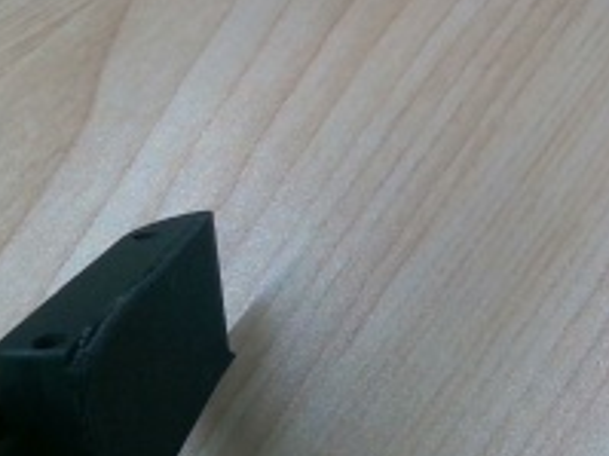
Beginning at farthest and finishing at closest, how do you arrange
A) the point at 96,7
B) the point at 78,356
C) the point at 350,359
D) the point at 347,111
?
the point at 96,7
the point at 347,111
the point at 350,359
the point at 78,356

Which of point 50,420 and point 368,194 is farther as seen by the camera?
point 368,194

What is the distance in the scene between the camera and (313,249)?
0.368ft

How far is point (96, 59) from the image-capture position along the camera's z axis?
139mm

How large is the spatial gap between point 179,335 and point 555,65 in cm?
8.6

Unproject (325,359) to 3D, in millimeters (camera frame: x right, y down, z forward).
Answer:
(4, 20, 103)

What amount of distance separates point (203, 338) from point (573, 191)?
0.216 ft

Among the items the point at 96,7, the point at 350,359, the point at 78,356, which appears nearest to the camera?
the point at 78,356

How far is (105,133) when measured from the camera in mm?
130

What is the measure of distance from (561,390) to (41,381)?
0.226 feet

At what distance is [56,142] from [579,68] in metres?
0.098

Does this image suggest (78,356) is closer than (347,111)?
Yes

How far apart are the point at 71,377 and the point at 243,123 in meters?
0.070

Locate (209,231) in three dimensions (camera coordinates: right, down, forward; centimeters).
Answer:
(-1.2, 0.0, 9.1)

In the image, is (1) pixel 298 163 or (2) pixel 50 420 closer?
(2) pixel 50 420

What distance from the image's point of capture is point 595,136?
11.3 cm

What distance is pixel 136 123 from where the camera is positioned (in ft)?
0.427

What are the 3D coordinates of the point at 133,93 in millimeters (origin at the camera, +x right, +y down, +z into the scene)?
(-31, -25, 134)

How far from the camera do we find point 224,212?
11.8 centimetres

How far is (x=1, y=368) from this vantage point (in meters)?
0.065

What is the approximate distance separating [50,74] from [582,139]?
0.333 ft

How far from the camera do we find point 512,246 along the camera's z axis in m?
0.106

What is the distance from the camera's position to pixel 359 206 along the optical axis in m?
0.114
